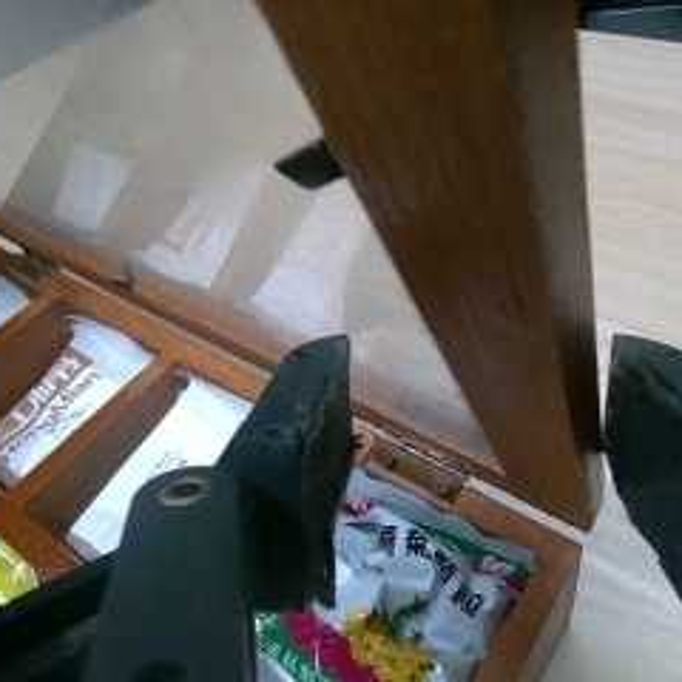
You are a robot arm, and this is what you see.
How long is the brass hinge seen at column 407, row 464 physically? About 2.7 centimeters
